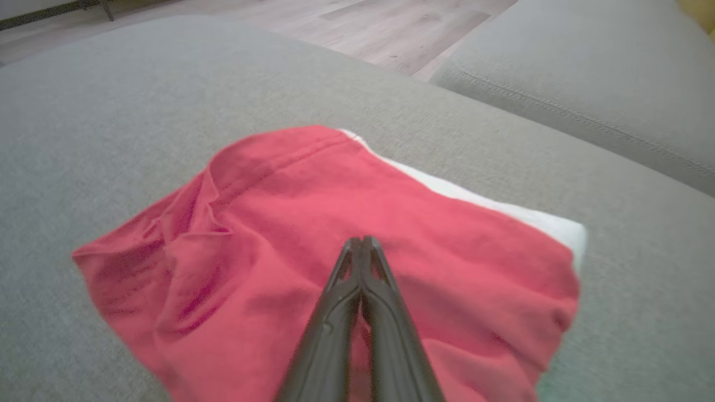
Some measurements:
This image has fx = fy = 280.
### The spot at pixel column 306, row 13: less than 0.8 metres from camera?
no

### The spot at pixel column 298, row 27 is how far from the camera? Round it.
1.38 metres

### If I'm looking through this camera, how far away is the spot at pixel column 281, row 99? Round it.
0.25 metres

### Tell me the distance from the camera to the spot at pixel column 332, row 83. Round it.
0.28 metres

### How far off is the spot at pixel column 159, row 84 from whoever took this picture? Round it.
0.26 metres

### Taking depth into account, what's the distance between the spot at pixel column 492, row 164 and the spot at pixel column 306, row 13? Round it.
1.76 metres

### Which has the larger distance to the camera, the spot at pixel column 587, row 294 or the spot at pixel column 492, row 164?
the spot at pixel column 492, row 164

